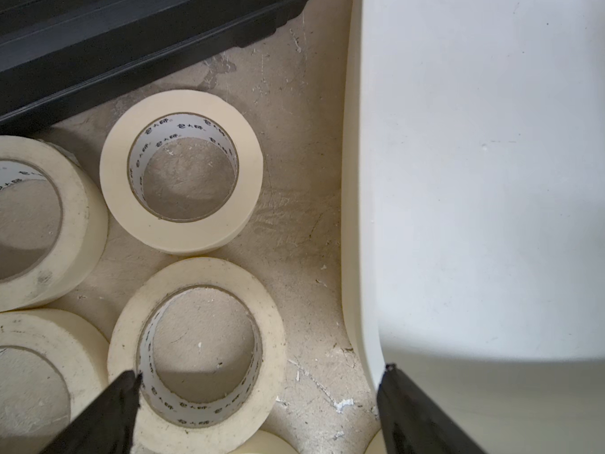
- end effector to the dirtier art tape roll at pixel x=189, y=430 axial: 48 millimetres
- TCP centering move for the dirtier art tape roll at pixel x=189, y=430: left by 47 millimetres, down by 105 millimetres
